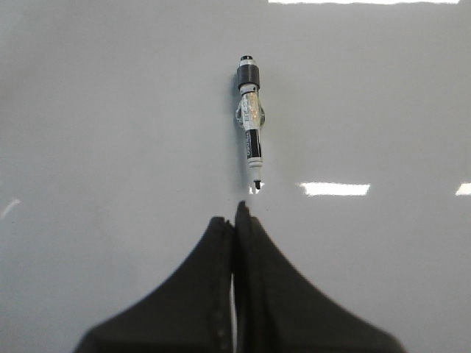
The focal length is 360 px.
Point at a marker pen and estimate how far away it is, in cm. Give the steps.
Position in the image: (252, 122)
Edge pixels: (250, 56), (250, 179)
Apparent size = 179 - 56 = 123 px
True size ≈ 12.5 cm
Depth = focal length * true size / apparent size = 360 * 12.5 / 123 = 36.6 cm
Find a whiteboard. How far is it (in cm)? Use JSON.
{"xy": [110, 110], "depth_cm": 38.0}
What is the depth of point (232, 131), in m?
0.381
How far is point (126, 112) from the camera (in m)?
0.380
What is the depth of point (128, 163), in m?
0.373
